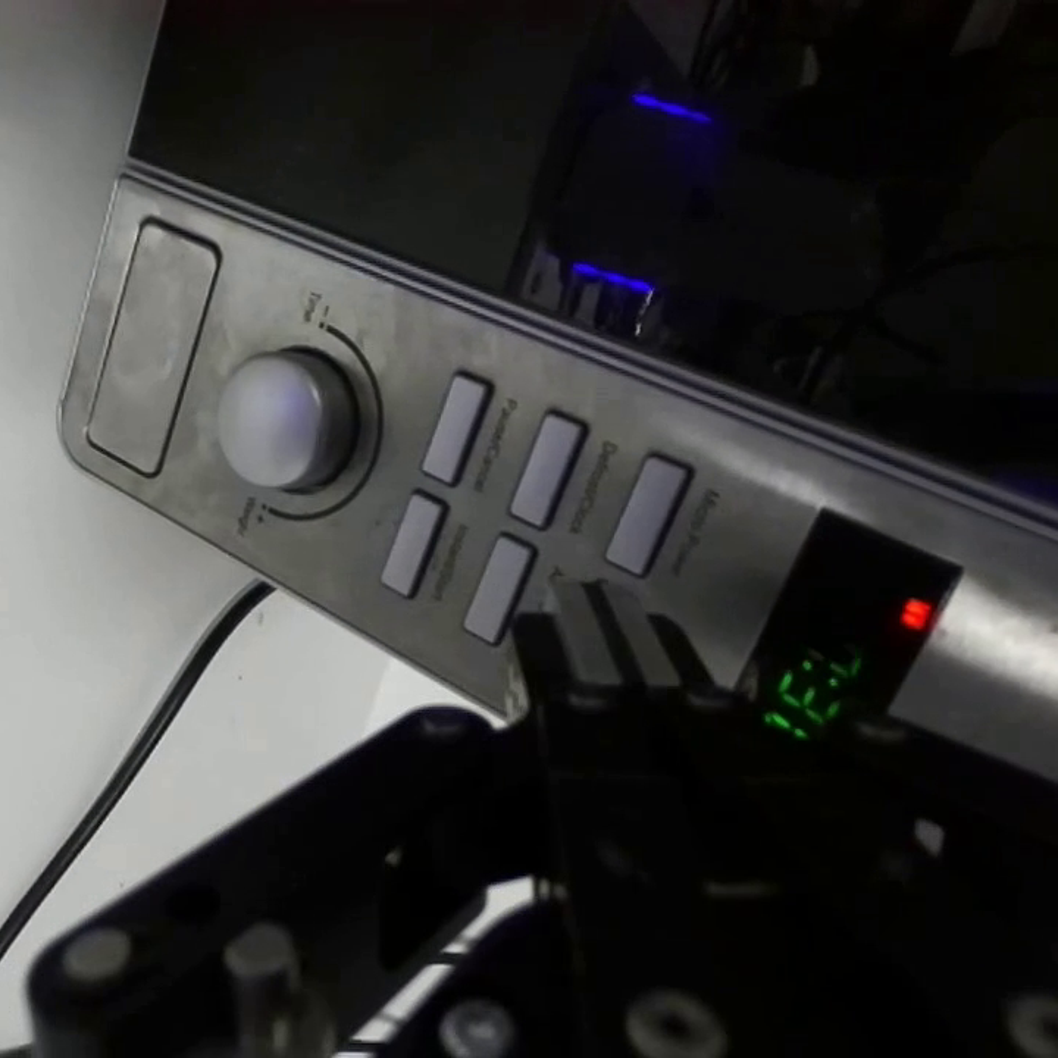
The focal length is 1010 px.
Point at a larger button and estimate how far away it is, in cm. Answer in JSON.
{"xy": [647, 513], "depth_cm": 19.0}
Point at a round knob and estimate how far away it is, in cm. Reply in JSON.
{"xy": [282, 420], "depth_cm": 21.6}
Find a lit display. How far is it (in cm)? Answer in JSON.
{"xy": [851, 619], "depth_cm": 17.5}
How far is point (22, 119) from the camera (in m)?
0.23
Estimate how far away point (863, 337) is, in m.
0.17
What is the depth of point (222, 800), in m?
0.47
